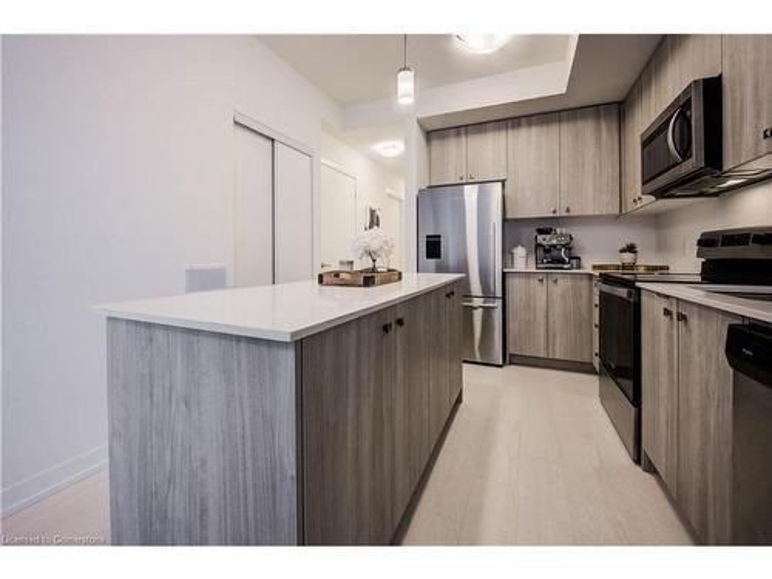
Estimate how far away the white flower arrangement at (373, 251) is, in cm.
192.7
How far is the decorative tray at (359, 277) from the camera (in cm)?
170.7
